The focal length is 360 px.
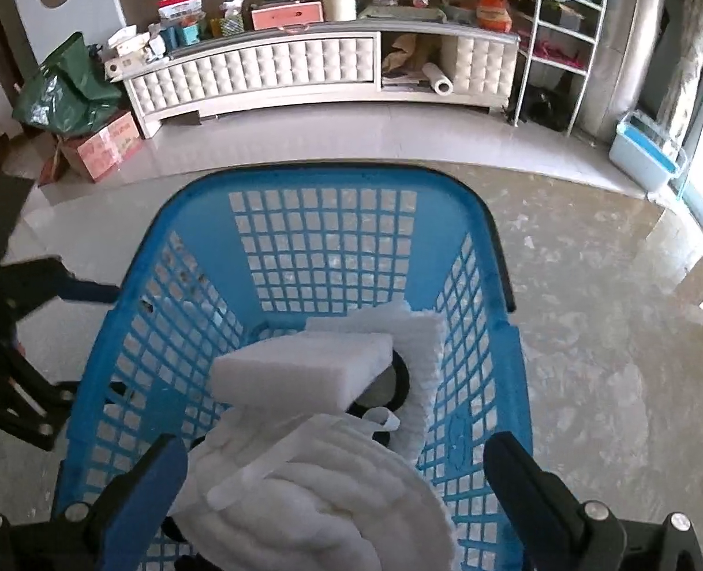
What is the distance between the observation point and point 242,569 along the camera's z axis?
112 mm

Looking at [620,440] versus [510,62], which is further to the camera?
[510,62]

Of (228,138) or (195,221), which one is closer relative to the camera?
(195,221)

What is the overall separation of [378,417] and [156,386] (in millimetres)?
119

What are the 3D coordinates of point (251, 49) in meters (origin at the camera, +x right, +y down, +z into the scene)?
(-0.374, -0.957, 1.135)

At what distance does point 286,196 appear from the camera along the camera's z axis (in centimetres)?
19.4

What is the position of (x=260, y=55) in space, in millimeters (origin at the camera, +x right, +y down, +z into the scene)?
(-344, -936, 1163)

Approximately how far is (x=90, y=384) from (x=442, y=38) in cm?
172.7

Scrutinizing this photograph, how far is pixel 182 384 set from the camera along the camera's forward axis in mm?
186

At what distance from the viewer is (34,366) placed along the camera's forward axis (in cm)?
25.9

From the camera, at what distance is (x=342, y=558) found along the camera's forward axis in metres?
0.117

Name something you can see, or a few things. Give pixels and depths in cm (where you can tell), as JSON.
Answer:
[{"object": "blue basket", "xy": [473, 344]}, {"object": "white ribbed cloth", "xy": [335, 495], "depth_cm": 13.3}]

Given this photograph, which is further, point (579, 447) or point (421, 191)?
point (579, 447)

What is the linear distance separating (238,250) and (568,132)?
1.699 metres

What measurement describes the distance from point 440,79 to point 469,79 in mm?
125

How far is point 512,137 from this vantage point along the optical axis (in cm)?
127.0

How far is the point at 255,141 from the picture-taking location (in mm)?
1250

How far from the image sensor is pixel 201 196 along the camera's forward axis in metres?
0.189
